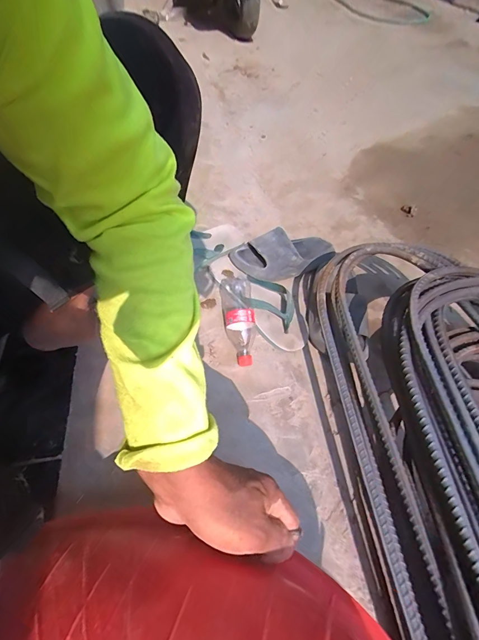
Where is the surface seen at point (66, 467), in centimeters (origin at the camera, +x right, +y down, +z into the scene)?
(-23.2, 19.7, 43.6)

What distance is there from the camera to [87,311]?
488 millimetres

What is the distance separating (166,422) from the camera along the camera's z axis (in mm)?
233

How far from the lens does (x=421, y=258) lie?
1.895ft

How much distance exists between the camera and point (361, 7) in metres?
1.65

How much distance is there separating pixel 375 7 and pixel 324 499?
7.166 ft

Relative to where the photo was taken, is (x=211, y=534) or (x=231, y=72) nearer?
(x=211, y=534)

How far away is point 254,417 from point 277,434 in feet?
0.15

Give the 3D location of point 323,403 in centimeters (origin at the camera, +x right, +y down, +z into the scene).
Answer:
(14.9, 14.7, 57.3)

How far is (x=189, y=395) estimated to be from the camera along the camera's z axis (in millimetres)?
238

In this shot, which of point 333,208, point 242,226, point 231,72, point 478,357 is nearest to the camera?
point 478,357

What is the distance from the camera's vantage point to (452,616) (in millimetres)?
321

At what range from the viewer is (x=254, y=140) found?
1.08 meters

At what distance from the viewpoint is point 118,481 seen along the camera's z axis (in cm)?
43.4

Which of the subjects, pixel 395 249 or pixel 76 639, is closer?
pixel 76 639

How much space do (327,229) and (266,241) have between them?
0.22 m

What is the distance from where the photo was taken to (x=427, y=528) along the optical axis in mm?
358

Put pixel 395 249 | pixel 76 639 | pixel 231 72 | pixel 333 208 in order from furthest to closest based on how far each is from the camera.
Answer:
1. pixel 231 72
2. pixel 333 208
3. pixel 395 249
4. pixel 76 639

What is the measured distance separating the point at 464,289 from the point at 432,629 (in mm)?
412

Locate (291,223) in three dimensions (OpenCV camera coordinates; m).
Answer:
(0.139, -0.259, 0.872)

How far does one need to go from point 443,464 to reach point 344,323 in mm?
238

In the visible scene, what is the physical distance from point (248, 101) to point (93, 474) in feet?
4.21

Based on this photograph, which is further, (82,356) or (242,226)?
(242,226)
